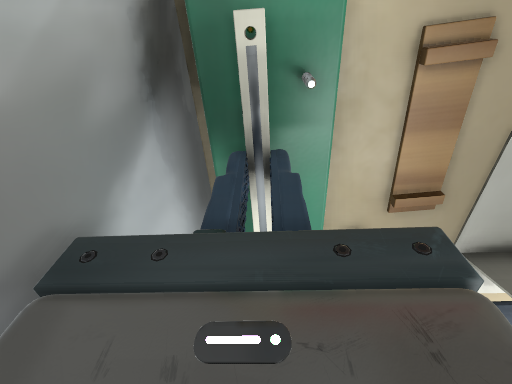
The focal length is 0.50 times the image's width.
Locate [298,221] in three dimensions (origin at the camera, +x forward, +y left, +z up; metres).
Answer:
(0.100, -0.016, -0.011)

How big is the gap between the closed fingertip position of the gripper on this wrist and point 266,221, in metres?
0.04

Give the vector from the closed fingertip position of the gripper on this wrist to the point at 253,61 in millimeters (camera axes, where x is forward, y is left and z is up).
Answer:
(-38, 3, 45)

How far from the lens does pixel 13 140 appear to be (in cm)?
8.8

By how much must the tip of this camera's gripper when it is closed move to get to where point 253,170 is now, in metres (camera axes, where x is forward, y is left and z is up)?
(-0.004, 0.004, -0.004)

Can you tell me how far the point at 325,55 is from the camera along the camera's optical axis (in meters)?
0.16

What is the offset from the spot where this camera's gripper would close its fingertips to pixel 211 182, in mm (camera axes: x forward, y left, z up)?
(120, 50, -7)

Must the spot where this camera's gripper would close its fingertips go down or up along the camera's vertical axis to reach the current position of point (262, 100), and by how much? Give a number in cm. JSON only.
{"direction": "up", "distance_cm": 3.0}

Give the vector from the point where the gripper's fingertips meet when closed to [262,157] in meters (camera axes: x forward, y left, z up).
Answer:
(-0.010, -0.002, 0.003)

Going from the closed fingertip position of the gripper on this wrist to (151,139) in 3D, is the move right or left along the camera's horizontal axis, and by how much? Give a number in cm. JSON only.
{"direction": "left", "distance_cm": 7.9}

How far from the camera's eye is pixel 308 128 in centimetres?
18.3

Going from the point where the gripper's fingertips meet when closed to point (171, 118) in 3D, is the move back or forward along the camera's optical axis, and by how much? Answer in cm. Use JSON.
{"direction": "forward", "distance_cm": 7.2}

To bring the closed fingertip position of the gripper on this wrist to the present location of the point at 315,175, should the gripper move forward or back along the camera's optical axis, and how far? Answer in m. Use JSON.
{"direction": "forward", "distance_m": 0.041}

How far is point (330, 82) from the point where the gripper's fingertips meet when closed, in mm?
69

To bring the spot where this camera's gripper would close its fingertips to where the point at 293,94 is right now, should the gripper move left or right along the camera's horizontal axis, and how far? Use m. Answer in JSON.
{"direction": "right", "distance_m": 0.022}

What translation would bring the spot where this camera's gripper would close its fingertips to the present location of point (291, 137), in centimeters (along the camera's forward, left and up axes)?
(2.4, -2.3, 2.2)

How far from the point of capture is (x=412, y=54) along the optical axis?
0.690ft

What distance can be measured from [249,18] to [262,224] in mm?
120
